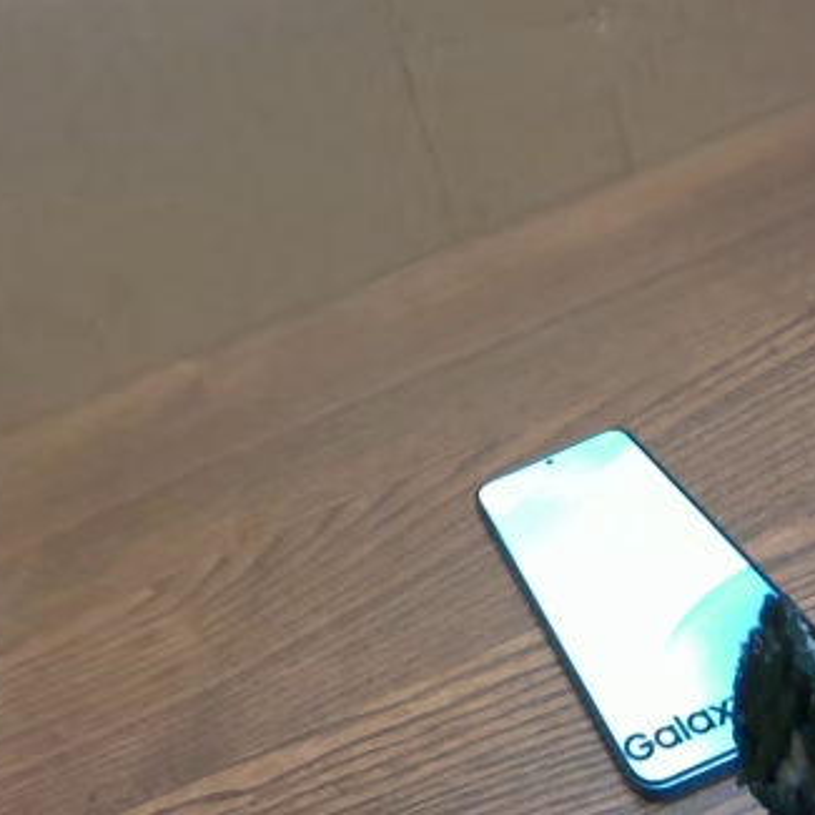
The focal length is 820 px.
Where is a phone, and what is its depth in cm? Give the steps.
Position in the image: (650, 590)
Opposite edges: (561, 653), (744, 554)
Apparent size = √((744 − 561)² + (653 − 554)²) = 208 px
Real size ≈ 7.5 cm
Distance = focal length × real size ÷ apparent size = 820 × 7.5 ÷ 208 = 29.6 cm
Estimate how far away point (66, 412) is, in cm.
62.4
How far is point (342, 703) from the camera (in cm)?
30.7
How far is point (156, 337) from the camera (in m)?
0.62
